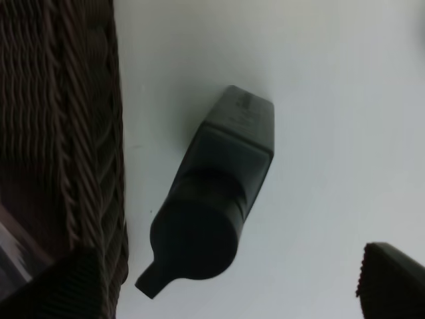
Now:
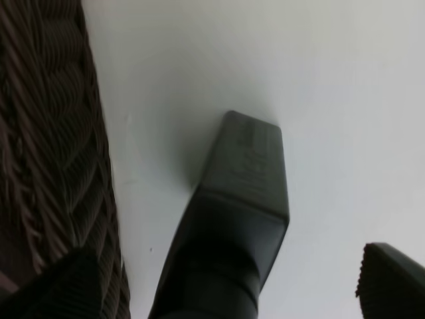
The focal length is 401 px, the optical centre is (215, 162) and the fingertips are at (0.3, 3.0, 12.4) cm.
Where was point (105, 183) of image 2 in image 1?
[117, 143]
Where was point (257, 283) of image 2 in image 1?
[244, 206]
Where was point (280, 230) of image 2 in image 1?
[266, 162]
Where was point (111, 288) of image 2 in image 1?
[113, 241]
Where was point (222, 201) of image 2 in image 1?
[221, 135]
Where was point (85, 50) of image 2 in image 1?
[112, 22]
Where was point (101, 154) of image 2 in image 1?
[116, 116]
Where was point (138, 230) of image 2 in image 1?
[141, 192]
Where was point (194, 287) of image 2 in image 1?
[195, 190]
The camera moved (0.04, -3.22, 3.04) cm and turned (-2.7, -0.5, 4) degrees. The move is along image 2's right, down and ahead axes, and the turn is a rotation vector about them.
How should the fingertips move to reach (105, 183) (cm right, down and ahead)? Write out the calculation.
Same point in image 1: (117, 143)
Lens distortion: small
Corrected for the turn = (117, 143) rotated by (2.7, 0.5, -4) degrees = (119, 131)
Shift in y = 131 - 183 = -52 px
Pixels from centre = 131 - 162 = -31 px
Depth = (focal length × move down - pixels from centre × move ahead) / shift = (401 × (-3.22) - (-31) × 3.04) / (-52) = (-1291.22 - (-94.24)) / (-52) = -1196.98 / (-52) = 23.0 cm
Right of the camera = (x - centre x) × depth / focal length = (105 - 215) × 23.0 / 401 = -6.3 cm
Down from the camera = (y - centre y) × depth / focal length = (183 - 162) × 23.0 / 401 = 1.2 cm
Offset = (right, down, depth) - fingertips = (-6.3, 1.2, 23.0) - (0.3, 3.0, 12.4) = (-6.6, -1.8, 10.6) cm
Is that point where the fingertips would close? no
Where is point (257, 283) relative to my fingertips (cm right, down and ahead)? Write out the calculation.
Same point in image 1: (244, 206)
Lens distortion: small
Corrected for the turn = (244, 206) rotated by (2.7, 0.5, -4) degrees = (250, 185)
Shift in y = 185 - 283 = -98 px
Pixels from centre = 185 - 162 = 23 px
Depth = (focal length × move down - pixels from centre × move ahead) / shift = (401 × (-3.22) - 23 × 3.04) / (-98) = (-1291.22 - 69.92) / (-98) = -1361.14 / (-98) = 13.9 cm
Right of the camera = (x - centre x) × depth / focal length = (257 - 215) × 13.9 / 401 = 1.5 cm
Down from the camera = (y - centre y) × depth / focal length = (283 - 162) × 13.9 / 401 = 4.2 cm
Offset = (right, down, depth) - fingertips = (1.5, 4.2, 13.9) - (0.3, 3.0, 12.4) = (1.2, 1.2, 1.5) cm
Is that point where the fingertips would close? maybe
